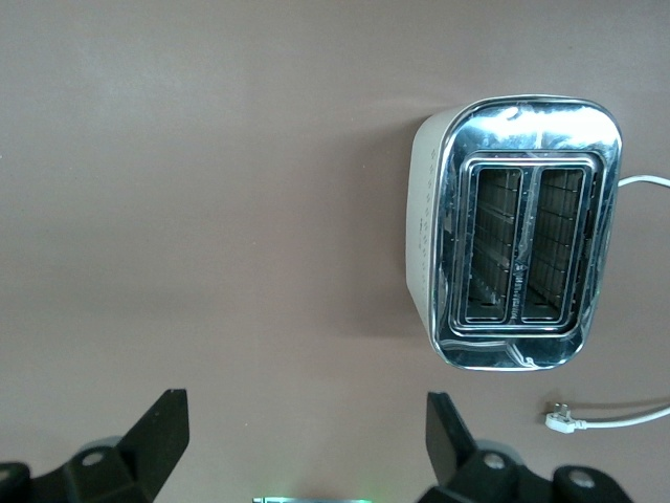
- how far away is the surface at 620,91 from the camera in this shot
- I'd say 485 mm.
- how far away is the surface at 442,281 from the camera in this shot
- I'd say 364 mm.
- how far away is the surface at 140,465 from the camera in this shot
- I'd say 115 mm.
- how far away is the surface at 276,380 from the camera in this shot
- I'd say 594 mm.
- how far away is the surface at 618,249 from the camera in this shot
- I'd say 537 mm.
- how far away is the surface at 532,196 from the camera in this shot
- I'd say 337 mm.
